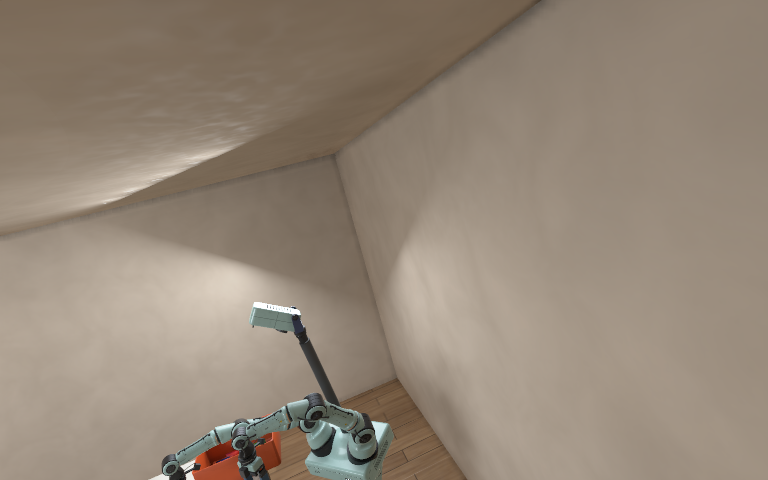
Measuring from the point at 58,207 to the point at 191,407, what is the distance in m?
2.121

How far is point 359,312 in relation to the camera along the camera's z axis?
3.632 metres

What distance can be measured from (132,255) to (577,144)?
336.3 centimetres

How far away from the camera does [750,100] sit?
49.9 centimetres

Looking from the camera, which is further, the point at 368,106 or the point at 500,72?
the point at 368,106

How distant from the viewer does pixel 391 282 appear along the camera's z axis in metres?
2.791

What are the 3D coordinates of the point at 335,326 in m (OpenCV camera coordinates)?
(-0.481, 0.857, 3.575)

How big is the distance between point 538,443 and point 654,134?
47.46 inches

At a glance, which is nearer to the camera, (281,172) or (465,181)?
(465,181)

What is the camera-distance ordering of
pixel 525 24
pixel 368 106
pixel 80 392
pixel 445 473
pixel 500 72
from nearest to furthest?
pixel 525 24
pixel 500 72
pixel 368 106
pixel 445 473
pixel 80 392

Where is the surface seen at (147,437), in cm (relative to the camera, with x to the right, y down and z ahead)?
(-208.9, 174.4, 318.6)

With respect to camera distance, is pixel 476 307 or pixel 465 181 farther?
pixel 476 307

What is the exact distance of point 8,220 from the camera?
197.7cm

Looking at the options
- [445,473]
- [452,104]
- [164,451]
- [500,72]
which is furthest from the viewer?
[164,451]

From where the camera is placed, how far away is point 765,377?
584 millimetres

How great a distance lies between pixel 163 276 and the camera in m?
3.083

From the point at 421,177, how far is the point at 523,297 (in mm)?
725

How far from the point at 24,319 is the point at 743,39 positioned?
13.621ft

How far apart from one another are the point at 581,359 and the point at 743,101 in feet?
2.338

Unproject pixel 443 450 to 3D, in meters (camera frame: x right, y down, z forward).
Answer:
(0.452, 1.599, 2.741)

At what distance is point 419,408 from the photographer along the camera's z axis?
323.5 cm

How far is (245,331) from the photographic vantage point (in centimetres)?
333.0

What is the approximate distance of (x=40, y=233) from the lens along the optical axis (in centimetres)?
280.1
